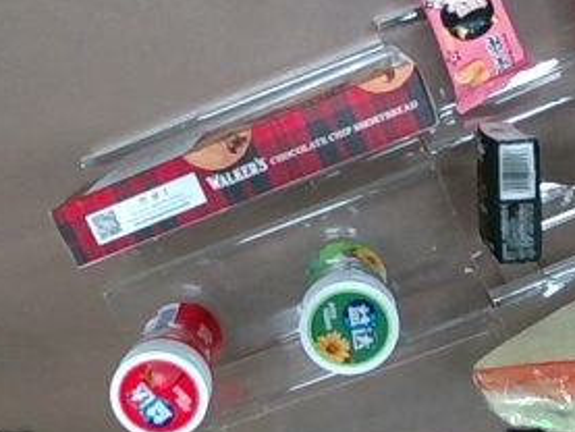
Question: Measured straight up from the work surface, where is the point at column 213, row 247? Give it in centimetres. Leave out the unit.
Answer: 2.4

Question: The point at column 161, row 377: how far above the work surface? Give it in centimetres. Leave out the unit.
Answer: 16.9

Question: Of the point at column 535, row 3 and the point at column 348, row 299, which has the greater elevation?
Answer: point at column 348, row 299

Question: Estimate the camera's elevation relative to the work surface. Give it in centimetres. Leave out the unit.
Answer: 58.2

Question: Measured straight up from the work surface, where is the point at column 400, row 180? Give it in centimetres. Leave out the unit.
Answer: 2.3

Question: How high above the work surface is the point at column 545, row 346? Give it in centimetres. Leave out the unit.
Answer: 17.5

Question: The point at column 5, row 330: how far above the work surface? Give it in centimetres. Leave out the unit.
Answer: 0.0

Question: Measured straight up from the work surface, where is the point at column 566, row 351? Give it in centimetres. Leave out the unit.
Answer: 18.9

